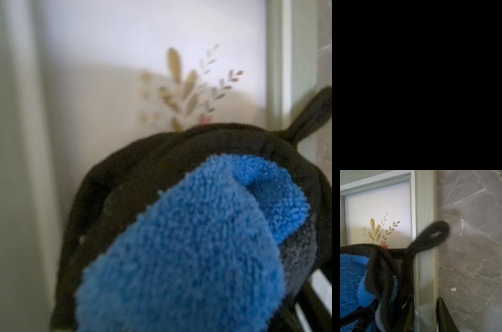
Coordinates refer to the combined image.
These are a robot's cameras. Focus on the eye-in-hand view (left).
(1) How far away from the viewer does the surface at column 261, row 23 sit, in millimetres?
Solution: 101 millimetres.
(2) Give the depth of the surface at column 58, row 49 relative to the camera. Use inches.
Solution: 3.1 inches.
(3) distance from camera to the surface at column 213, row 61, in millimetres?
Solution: 96 millimetres.
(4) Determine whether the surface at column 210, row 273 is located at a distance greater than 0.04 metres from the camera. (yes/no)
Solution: Yes.
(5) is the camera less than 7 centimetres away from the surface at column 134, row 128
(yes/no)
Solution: No.
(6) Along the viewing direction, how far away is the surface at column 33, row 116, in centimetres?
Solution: 8.1 centimetres.
